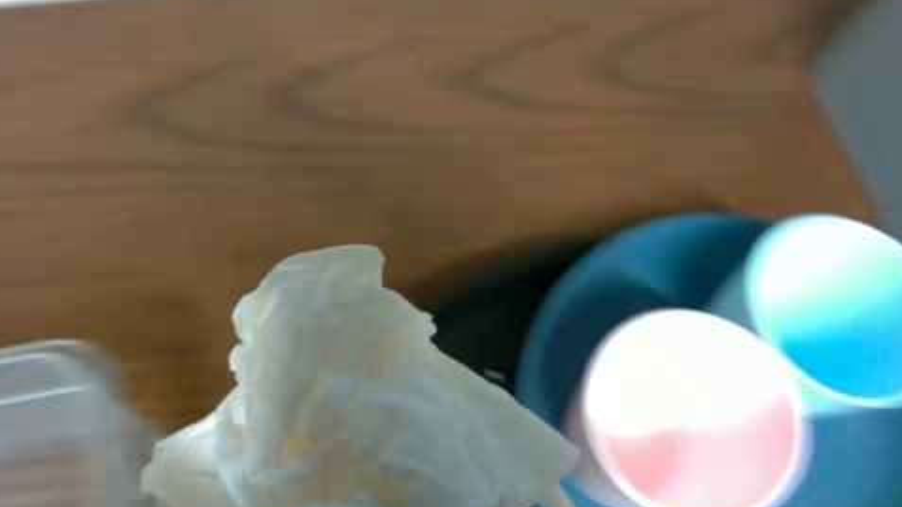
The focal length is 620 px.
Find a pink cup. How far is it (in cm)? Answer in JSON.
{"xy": [683, 422], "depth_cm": 23.9}
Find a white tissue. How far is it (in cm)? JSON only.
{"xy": [339, 470], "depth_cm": 8.3}
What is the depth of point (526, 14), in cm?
39.6
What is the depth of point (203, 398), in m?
0.304
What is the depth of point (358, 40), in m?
0.386
